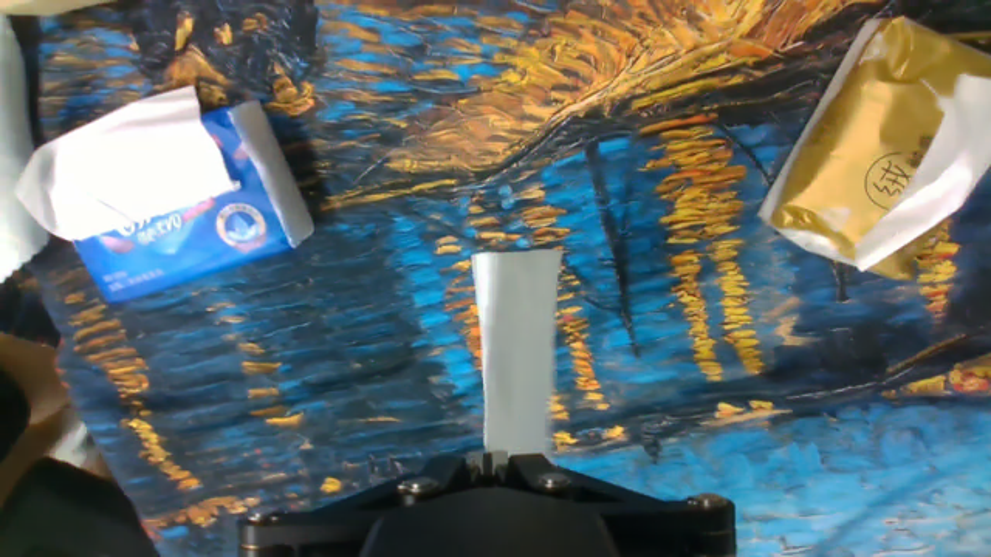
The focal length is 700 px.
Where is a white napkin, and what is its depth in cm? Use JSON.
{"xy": [132, 167], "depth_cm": 44.1}
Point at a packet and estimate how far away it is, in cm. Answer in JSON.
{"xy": [889, 160], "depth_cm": 39.1}
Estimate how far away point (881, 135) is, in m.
0.392
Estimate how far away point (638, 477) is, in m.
0.543
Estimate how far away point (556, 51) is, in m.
0.445
